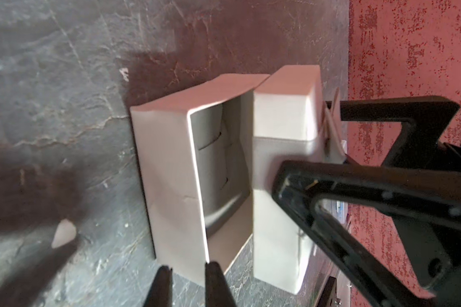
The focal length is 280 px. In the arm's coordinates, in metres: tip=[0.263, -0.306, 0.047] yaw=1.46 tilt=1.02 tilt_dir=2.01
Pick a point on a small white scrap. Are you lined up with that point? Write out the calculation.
Small white scrap: pixel (63, 233)
Spot straight below the gripper: (119, 248)
Error right in the image ≈ -0.024 m
Error up in the image ≈ 0.013 m
Image right, in the arm's axes = (cos(yaw), sin(yaw)) = (cos(1.46), sin(1.46)) = (0.111, 0.994)
Image up, in the arm's axes = (-sin(yaw), cos(yaw)) = (-0.994, 0.111)
Move = error right * image right + error up * image up = -0.024 * (0.111, 0.994) + 0.013 * (-0.994, 0.111) = (-0.016, -0.022) m
Target = tip + move = (0.263, -0.306) + (-0.016, -0.022) = (0.247, -0.328) m
Length of the move = sqrt((-0.016)^2 + (-0.022)^2) = 0.027 m
Lined up (within 0.02 m)? 0.027 >= 0.02, so no
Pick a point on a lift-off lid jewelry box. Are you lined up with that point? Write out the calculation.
Lift-off lid jewelry box: pixel (173, 181)
Spot straight below the gripper: (119, 248)
Error right in the image ≈ 0.010 m
Error up in the image ≈ 0.026 m
Image right, in the arm's axes = (cos(yaw), sin(yaw)) = (cos(1.46), sin(1.46)) = (0.111, 0.994)
Image up, in the arm's axes = (-sin(yaw), cos(yaw)) = (-0.994, 0.111)
Move = error right * image right + error up * image up = 0.010 * (0.111, 0.994) + 0.026 * (-0.994, 0.111) = (-0.025, 0.013) m
Target = tip + move = (0.263, -0.306) + (-0.025, 0.013) = (0.238, -0.293) m
Length of the move = sqrt((-0.025)^2 + 0.013^2) = 0.028 m
Lined up (within 0.02 m)? 0.028 >= 0.02, so no
